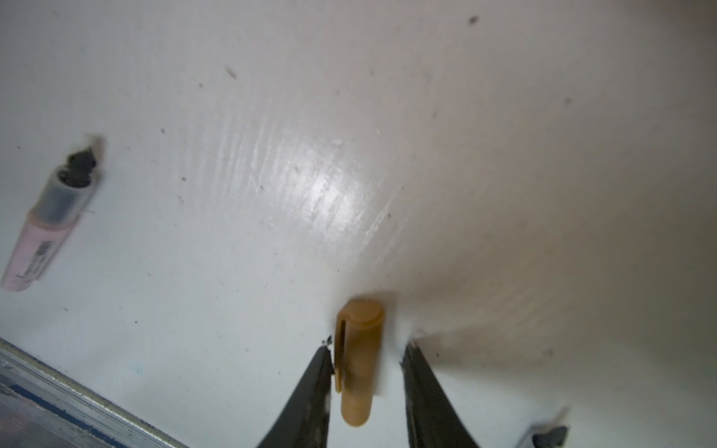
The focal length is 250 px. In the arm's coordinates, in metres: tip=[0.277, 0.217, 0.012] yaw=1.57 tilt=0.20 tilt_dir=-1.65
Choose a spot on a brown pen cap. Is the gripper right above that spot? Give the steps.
Brown pen cap: pixel (359, 319)
Where the gripper would land: (364, 361)
Gap right in the picture ≈ -0.001 m
Gap up in the picture ≈ 0.020 m
Picture right, in the arm's axes = (cos(yaw), sin(yaw)) = (cos(1.57), sin(1.57)) = (0.001, 1.000)
Picture up, in the arm's axes = (-sin(yaw), cos(yaw)) = (-1.000, 0.001)
Move = gap right × picture right + gap up × picture up = -0.001 × (0.001, 1.000) + 0.020 × (-1.000, 0.001) = (-0.020, -0.001) m
Target = tip + move = (0.277, 0.217) + (-0.020, -0.001) = (0.257, 0.216) m
Length of the move = √((-0.020)² + (-0.001)²) = 0.02002 m
Lined up (within 0.02 m)? 0.02002 ≥ 0.02, so no
